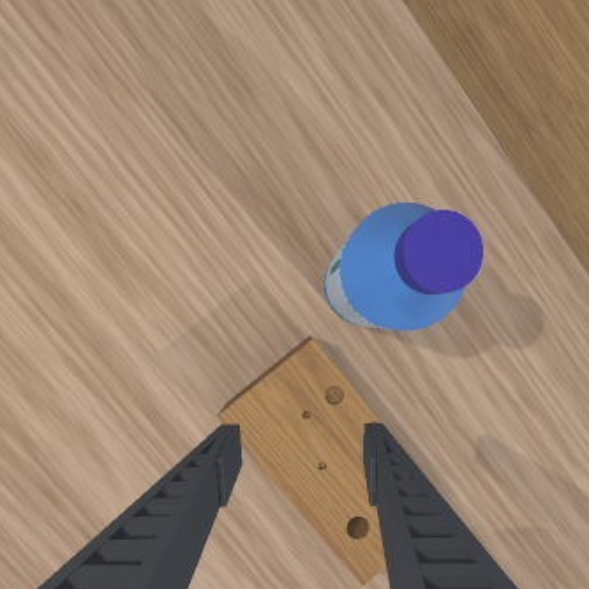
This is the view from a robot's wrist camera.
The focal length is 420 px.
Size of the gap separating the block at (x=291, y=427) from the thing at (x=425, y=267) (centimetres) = 2.5
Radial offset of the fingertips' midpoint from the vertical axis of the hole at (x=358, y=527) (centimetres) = 10.2
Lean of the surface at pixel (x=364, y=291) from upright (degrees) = 29
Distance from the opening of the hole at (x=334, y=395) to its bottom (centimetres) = 0.6
